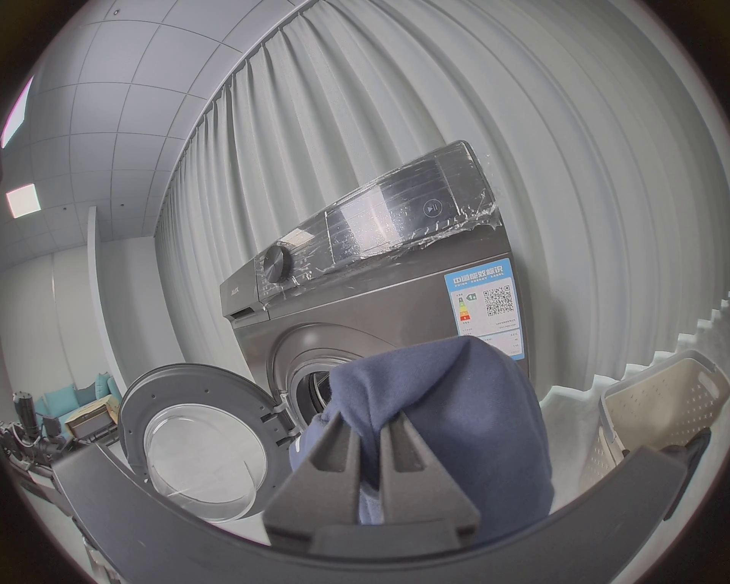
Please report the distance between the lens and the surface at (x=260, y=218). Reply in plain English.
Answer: It's roughly 1012 millimeters from the lens.
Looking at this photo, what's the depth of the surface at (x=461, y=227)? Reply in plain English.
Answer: 165 millimeters from the camera.
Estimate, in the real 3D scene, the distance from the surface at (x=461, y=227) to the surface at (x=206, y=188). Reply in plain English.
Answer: Around 1992 millimeters.
